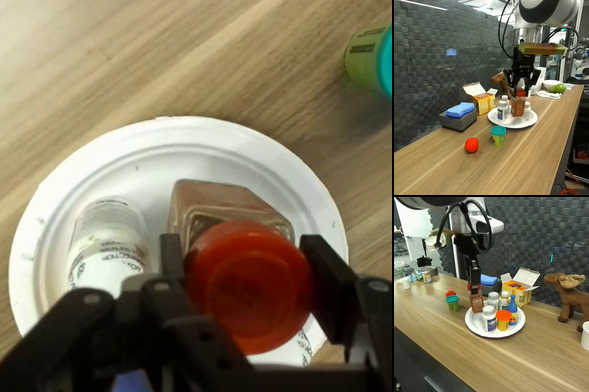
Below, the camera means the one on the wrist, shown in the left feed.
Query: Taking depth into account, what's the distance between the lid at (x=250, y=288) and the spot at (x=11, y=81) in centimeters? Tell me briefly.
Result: My estimate is 19.3 centimeters.
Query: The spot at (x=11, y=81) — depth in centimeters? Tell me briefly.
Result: Depth: 26.2 centimeters.
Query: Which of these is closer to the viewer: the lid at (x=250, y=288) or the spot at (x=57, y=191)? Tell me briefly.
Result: That would be the lid at (x=250, y=288).
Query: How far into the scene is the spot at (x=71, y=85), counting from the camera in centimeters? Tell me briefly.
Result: 26.8 centimeters.
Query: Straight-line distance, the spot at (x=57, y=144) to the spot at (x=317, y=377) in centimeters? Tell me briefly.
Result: Close to 22.3 centimeters.
